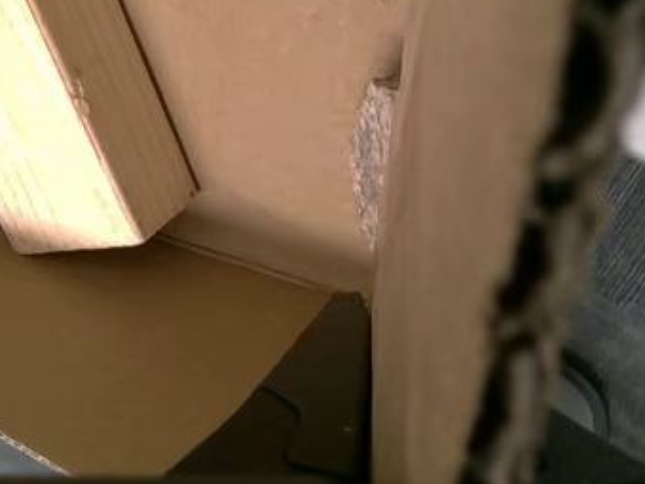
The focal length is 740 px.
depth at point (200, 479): 37 millimetres.
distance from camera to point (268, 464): 61 millimetres.
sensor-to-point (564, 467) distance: 61 millimetres.
